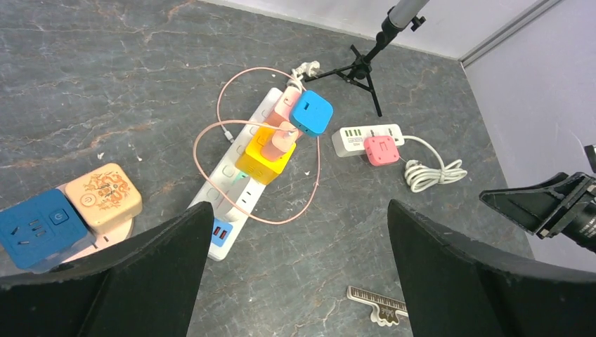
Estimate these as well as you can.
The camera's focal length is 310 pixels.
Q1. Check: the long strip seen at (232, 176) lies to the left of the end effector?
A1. yes

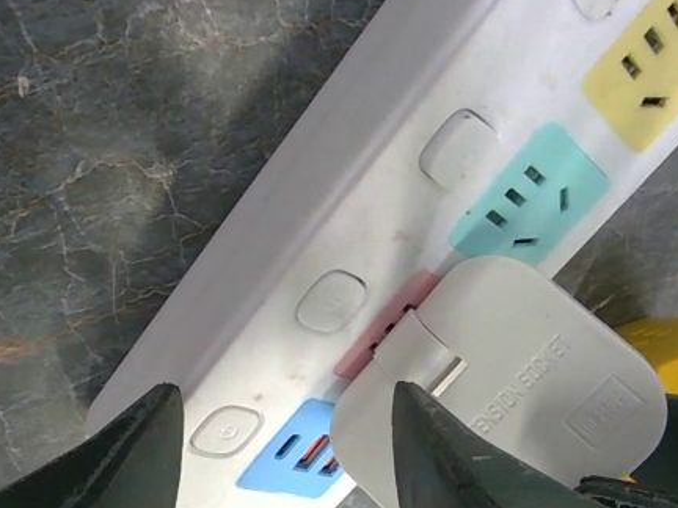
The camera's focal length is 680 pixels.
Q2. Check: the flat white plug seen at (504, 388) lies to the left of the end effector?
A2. no

